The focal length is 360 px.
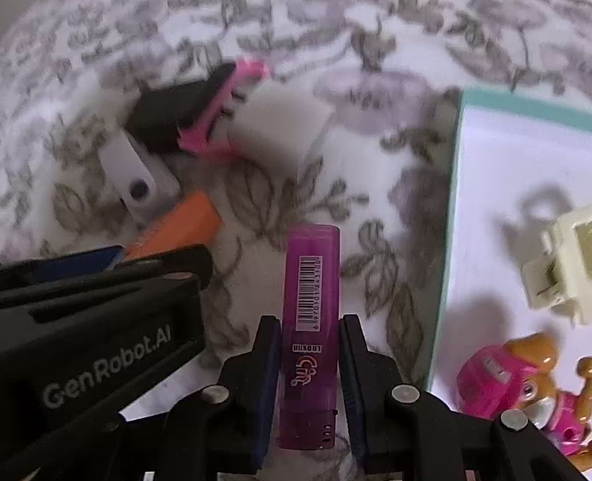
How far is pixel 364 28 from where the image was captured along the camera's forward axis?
217 mm

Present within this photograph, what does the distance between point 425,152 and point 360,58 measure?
8.3cm

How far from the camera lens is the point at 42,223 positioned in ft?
0.726

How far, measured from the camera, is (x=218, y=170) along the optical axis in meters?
0.201

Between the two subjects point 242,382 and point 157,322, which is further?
point 242,382

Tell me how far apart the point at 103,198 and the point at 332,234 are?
6.56 inches

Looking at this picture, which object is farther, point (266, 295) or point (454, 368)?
point (266, 295)

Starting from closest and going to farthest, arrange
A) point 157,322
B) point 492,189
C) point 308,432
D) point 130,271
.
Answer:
point 157,322 → point 130,271 → point 308,432 → point 492,189

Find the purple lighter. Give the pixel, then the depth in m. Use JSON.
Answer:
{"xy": [308, 335], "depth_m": 0.118}

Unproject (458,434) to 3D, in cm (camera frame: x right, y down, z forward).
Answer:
(3.4, 4.2, 6.3)

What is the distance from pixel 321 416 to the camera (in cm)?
11.1

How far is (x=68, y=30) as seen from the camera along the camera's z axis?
0.351 m

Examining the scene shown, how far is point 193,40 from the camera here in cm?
25.5

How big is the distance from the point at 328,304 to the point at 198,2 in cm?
31.9

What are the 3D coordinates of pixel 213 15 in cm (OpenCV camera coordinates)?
(-7.4, -19.7, 26.5)

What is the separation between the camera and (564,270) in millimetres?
116

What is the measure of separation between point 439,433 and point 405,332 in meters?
0.088

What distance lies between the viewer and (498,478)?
5.6 cm
